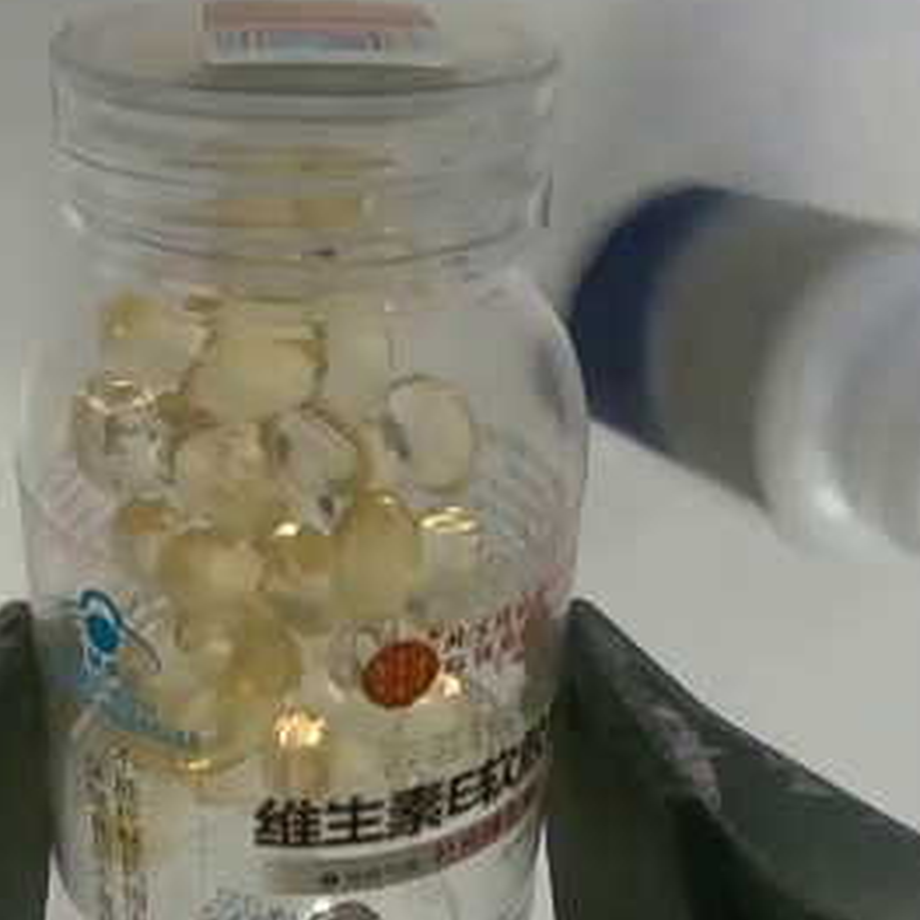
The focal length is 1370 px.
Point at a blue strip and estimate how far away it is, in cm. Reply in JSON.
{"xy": [617, 292], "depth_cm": 23.0}
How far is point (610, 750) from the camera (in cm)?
9.9
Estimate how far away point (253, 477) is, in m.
0.104
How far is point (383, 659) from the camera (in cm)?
10.7
